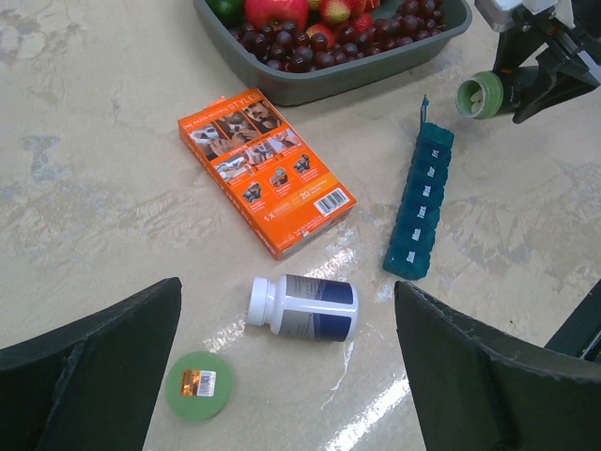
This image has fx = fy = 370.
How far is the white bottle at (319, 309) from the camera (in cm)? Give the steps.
Physical size ≈ 8.6 cm
Opposite edges: (250, 300), (357, 314)
Size in the image = √((357 - 250)² + (314 - 300)²) = 108 px
Distance = focal length × physical size / size in the image = 370 × 8.6 / 108 = 29.5 cm
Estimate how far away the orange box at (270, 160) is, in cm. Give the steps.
Physical size ≈ 10.1 cm
Opposite edges: (226, 196), (300, 138)
Size in the image = √((300 - 226)² + (196 - 138)²) = 94 px
Distance = focal length × physical size / size in the image = 370 × 10.1 / 94 = 39.8 cm
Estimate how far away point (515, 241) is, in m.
0.419
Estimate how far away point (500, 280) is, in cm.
39.3
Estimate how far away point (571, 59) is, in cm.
30.2
